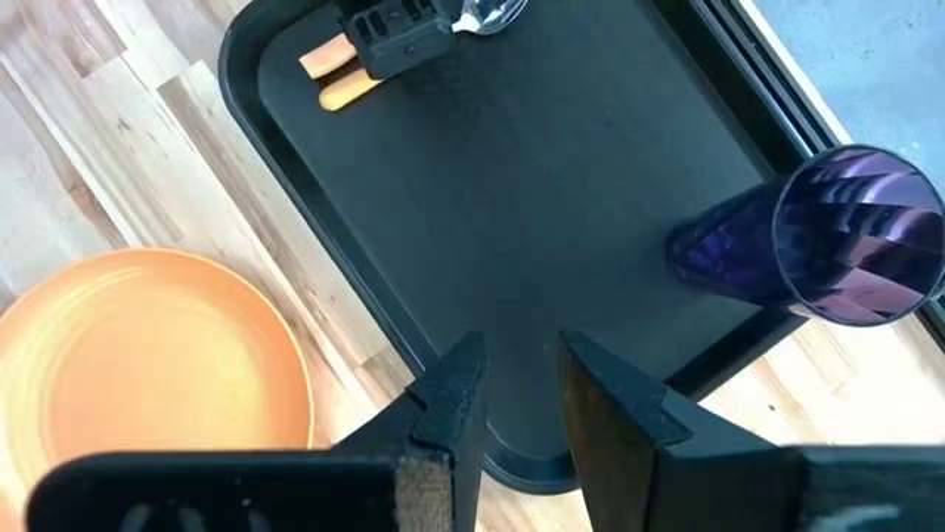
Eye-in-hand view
To center on the purple cup near (849,238), the arm must translate right.
Measured along the approach axis, the fingertips are short of the purple cup near (849,238) by 6.2 in.
